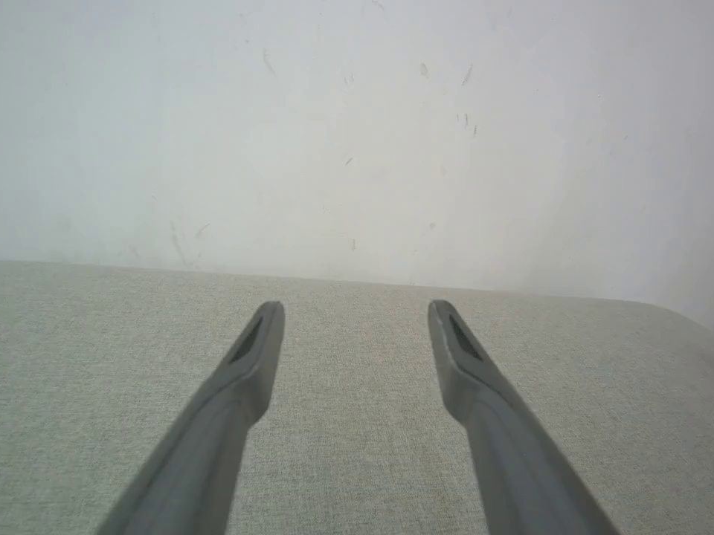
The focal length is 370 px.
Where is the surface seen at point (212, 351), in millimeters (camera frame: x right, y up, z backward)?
(-108, -63, -282)

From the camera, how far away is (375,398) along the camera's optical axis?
0.865 feet

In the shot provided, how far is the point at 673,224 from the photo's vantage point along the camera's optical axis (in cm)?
67.8

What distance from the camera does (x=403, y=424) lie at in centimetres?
24.6

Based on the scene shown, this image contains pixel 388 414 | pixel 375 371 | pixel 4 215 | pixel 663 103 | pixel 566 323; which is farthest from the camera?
pixel 663 103

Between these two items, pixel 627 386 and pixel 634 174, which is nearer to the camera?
pixel 627 386

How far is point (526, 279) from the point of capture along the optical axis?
2.235ft

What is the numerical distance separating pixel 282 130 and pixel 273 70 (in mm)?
73

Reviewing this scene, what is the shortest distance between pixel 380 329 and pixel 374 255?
10.56 inches

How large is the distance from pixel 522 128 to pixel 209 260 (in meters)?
0.512

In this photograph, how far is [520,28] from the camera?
47.3 cm

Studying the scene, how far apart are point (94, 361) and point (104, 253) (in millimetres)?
333

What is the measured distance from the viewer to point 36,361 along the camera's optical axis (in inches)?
9.95

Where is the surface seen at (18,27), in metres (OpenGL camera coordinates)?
(-0.378, 0.268, -0.392)

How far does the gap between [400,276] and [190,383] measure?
426 mm

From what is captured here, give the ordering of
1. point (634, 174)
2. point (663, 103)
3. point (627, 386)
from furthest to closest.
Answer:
point (634, 174)
point (663, 103)
point (627, 386)

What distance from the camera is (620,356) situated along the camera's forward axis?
1.237 feet

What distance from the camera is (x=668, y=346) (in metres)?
0.425

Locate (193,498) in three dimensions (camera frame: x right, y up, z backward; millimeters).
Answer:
(-25, -35, -57)

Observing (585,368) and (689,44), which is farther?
(689,44)

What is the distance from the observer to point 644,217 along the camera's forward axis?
0.657m

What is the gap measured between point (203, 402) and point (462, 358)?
0.054 meters

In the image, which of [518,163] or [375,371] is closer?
[375,371]
